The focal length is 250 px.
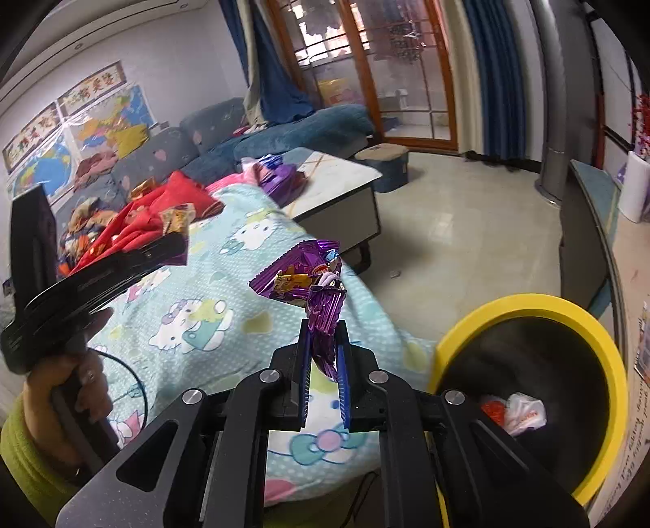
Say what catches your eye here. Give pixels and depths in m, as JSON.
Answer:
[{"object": "white low table", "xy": [336, 182], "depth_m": 0.776}, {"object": "crumpled purple wrapper", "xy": [309, 276], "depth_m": 0.131}, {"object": "yellow-rimmed black bin", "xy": [524, 309], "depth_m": 0.209}]

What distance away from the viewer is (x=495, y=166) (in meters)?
1.426

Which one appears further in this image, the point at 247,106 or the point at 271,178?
the point at 247,106

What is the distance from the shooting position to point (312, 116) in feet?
5.732

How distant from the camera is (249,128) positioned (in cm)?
220.3

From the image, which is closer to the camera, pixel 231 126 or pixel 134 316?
pixel 134 316

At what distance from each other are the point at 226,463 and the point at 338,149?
1944 mm

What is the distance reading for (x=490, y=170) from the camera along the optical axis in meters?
1.405

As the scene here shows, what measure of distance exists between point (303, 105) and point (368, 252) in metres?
1.845

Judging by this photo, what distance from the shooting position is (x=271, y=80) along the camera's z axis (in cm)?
196.8

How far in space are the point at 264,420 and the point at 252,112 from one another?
2664mm

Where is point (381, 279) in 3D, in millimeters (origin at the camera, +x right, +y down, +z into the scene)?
(235, 51, 984)

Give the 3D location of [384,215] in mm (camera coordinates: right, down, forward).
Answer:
(333, -279, 1310)

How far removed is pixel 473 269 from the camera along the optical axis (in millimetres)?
881

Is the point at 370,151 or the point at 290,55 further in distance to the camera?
the point at 290,55

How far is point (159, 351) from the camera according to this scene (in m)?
0.239

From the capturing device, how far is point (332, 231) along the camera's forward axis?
82.4 cm
